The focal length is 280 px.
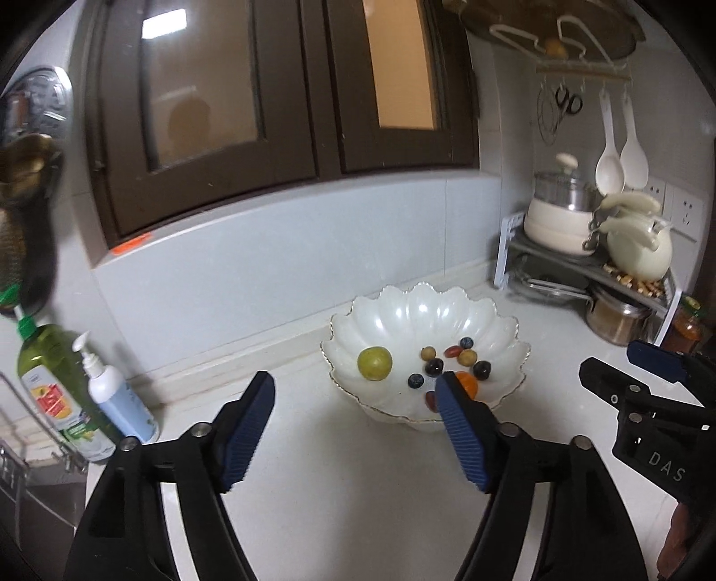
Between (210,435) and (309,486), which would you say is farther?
(309,486)

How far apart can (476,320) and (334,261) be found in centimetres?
25.1

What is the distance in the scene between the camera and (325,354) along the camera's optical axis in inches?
13.97

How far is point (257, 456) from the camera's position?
0.292m

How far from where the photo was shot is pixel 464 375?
323mm

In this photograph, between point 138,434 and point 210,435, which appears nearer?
point 210,435

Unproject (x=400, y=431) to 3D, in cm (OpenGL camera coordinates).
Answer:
(5.6, -16.0, -31.6)

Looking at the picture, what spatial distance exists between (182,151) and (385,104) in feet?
1.190

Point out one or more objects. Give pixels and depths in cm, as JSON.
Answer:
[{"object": "white scalloped bowl", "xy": [420, 308], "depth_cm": 47.2}]

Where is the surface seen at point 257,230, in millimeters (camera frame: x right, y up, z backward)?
(-132, 98, -347)

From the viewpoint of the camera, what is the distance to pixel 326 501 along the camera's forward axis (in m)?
0.241

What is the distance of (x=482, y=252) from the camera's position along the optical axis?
588 millimetres

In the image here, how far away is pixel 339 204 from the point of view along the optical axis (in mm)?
385

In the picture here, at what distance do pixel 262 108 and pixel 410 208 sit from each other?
29.7 cm

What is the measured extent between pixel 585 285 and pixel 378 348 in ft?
1.709

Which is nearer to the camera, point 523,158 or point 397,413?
point 397,413

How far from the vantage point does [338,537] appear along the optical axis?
7.96 inches

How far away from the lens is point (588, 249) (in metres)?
0.376
